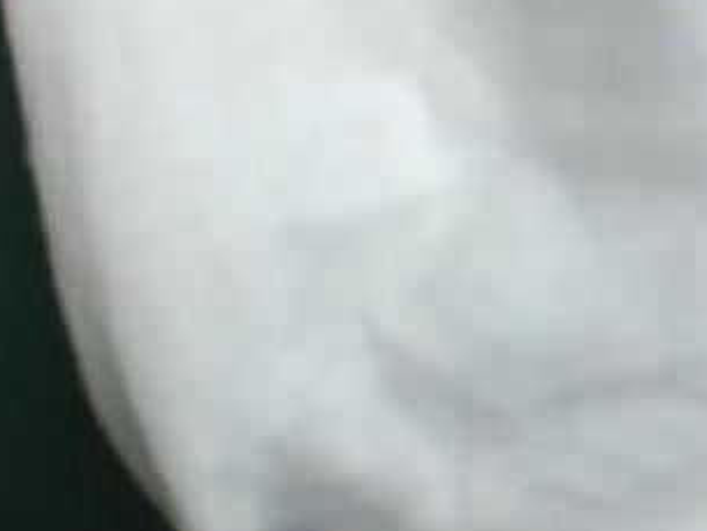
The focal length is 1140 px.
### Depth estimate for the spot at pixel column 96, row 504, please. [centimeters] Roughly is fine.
around 11 cm

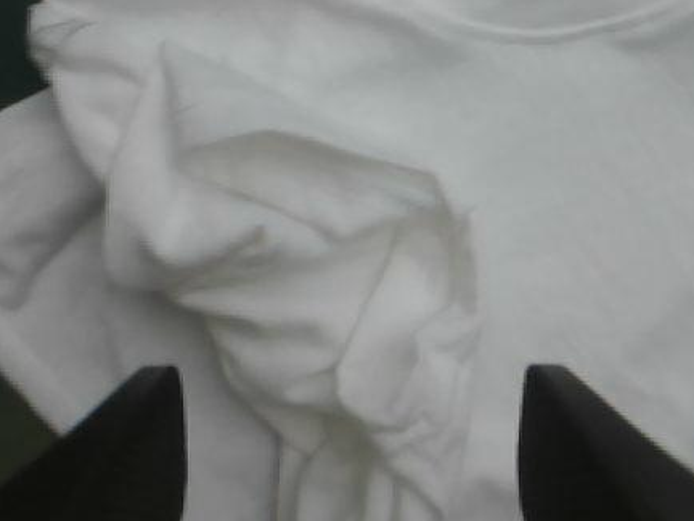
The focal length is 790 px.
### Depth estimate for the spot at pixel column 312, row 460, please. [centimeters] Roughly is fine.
around 25 cm

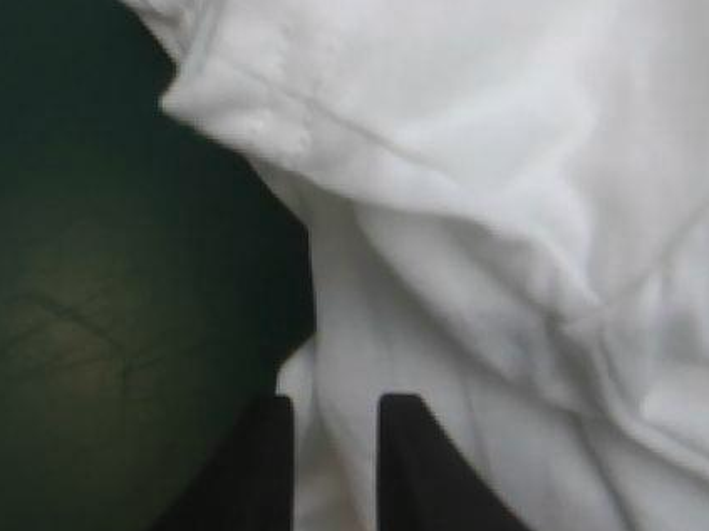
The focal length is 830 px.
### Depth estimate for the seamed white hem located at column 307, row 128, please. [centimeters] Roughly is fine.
around 11 cm

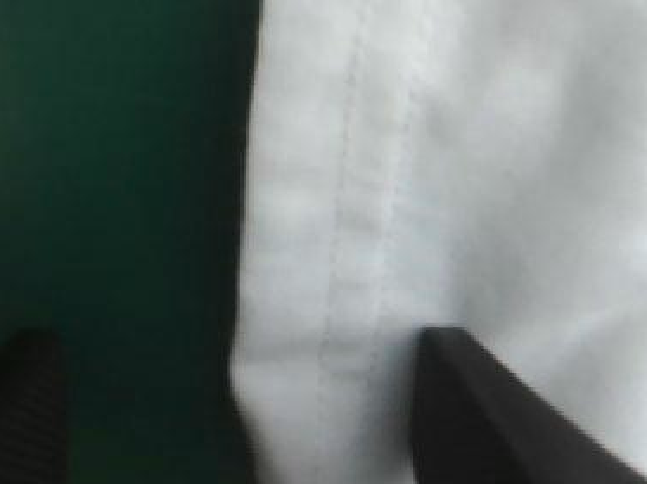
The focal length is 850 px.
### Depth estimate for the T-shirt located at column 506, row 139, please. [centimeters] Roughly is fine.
around 12 cm

